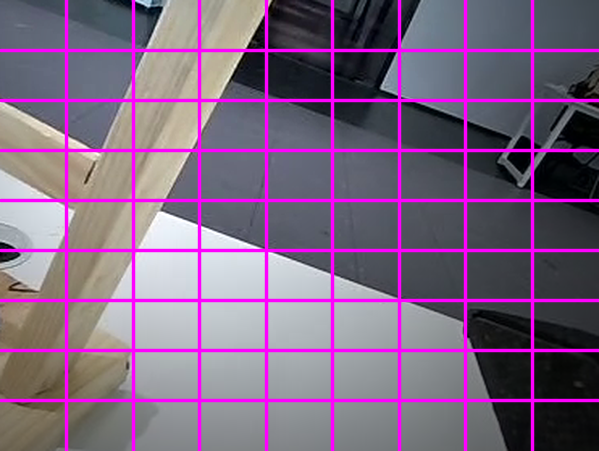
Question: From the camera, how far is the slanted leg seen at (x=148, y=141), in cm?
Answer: about 17.6 cm

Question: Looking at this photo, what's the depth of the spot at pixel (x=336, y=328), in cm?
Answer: about 40.2 cm

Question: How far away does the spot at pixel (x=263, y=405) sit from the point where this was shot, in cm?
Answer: about 30.0 cm

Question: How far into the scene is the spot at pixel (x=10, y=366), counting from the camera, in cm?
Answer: about 21.1 cm

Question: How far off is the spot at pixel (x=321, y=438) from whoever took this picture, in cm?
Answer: about 29.5 cm

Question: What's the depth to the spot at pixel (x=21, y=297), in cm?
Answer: about 27.2 cm

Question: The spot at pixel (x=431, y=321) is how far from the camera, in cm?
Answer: about 47.3 cm

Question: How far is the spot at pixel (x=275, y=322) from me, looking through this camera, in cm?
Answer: about 37.8 cm

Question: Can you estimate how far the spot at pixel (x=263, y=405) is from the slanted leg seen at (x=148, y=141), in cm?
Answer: about 19.3 cm

